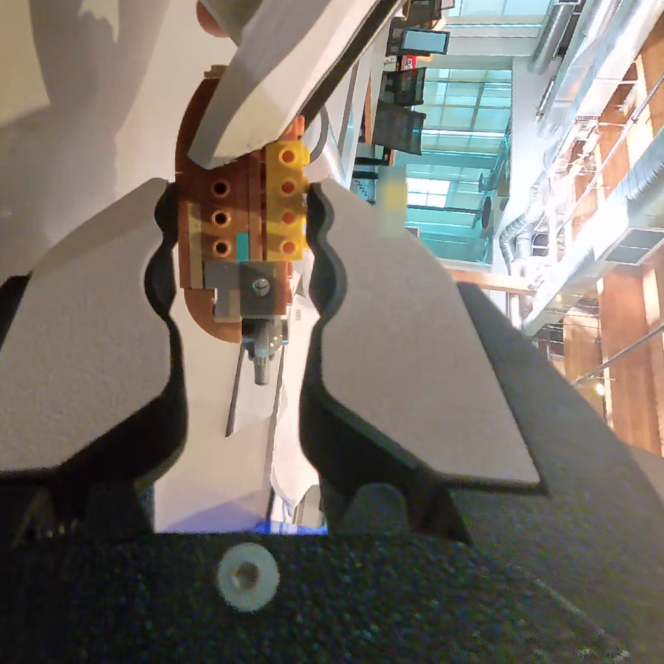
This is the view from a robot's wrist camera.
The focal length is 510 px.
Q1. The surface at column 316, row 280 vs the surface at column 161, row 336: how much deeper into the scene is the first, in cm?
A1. 2.7 cm.

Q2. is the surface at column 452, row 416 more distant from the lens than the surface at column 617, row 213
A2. Nope.

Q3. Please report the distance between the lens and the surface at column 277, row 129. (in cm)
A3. 11.5 cm.

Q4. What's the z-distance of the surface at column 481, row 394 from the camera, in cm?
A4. 8.1 cm.

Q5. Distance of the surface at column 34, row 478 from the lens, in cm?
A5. 6.2 cm.

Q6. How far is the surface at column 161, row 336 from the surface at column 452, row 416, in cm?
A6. 4.4 cm.

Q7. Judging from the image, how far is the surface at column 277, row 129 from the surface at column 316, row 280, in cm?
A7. 3.9 cm.

